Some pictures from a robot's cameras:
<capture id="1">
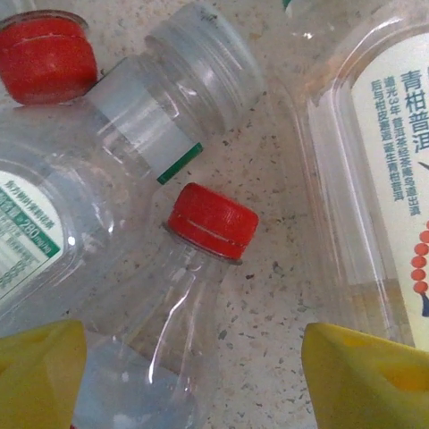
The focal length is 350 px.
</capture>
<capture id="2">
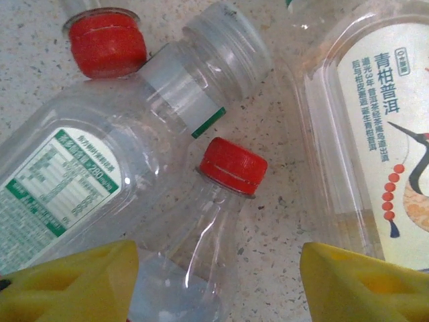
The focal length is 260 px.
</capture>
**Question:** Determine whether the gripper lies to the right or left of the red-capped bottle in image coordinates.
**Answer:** right

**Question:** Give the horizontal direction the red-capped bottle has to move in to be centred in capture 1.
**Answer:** right

